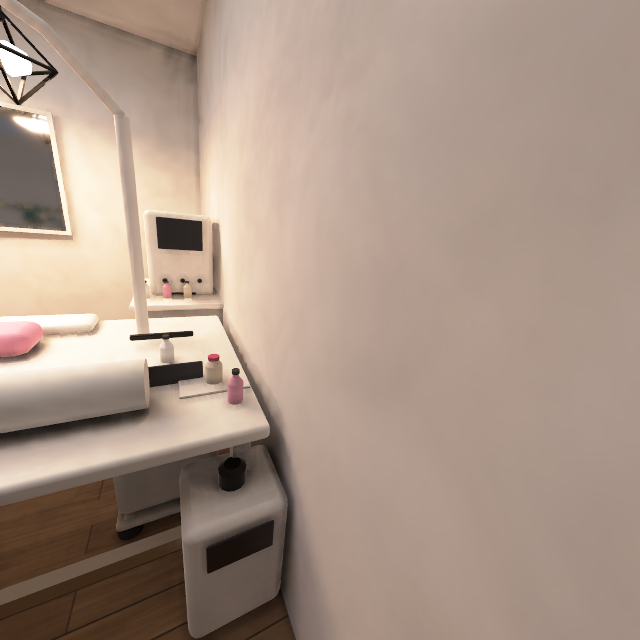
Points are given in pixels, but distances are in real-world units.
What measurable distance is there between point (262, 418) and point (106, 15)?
142.99 inches

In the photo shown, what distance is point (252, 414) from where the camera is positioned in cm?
104.2

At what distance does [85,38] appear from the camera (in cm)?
244.9

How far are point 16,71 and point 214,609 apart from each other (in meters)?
3.04

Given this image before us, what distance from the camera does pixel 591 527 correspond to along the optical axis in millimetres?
259

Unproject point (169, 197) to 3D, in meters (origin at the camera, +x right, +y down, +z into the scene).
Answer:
(-1.686, -1.372, 3.098)

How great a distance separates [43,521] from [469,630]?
188.3cm

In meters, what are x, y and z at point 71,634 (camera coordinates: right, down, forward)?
(-0.891, 1.128, 0.992)

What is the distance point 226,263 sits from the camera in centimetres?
192.7

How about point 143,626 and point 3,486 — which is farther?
point 143,626

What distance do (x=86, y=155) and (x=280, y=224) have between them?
303.8cm

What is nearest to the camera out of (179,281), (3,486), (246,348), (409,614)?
(409,614)

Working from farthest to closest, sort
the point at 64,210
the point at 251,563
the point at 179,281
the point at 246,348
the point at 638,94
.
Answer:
the point at 64,210 > the point at 179,281 > the point at 246,348 > the point at 251,563 > the point at 638,94

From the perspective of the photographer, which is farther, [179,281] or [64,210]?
[64,210]

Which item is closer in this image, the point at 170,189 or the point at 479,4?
the point at 479,4

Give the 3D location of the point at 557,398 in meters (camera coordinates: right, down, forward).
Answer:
(0.238, 0.079, 0.277)

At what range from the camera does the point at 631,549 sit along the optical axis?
0.777 feet

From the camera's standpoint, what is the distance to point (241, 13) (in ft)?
4.06

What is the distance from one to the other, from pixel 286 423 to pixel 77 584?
877 millimetres

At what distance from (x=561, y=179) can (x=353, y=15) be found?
1.807ft

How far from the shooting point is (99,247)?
296.2 cm

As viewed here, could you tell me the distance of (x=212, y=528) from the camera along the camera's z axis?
2.863 ft

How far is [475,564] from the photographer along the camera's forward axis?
0.37 metres
